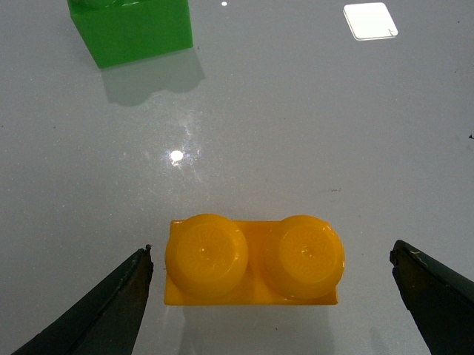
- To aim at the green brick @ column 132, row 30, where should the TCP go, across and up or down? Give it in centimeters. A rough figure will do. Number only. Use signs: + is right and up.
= [-7, 6]
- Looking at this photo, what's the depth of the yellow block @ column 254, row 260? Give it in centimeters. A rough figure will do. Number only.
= 10
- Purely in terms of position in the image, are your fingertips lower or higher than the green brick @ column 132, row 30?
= lower
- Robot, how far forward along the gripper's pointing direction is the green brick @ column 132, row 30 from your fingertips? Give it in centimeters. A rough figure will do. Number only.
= 11
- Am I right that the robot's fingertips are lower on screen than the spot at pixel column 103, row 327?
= no
